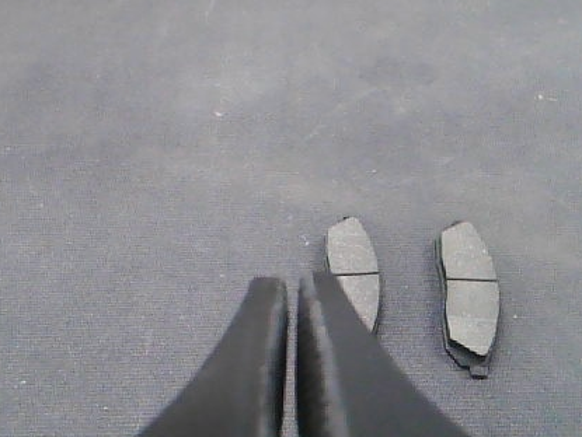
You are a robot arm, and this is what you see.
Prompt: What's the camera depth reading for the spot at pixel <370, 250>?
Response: 0.466 metres.

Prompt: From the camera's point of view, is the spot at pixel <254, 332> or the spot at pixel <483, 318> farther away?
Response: The spot at pixel <483, 318>.

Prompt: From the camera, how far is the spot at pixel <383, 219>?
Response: 0.499 metres.

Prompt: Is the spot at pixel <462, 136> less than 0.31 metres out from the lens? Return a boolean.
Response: False

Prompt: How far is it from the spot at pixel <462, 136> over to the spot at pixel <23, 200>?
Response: 0.343 metres.

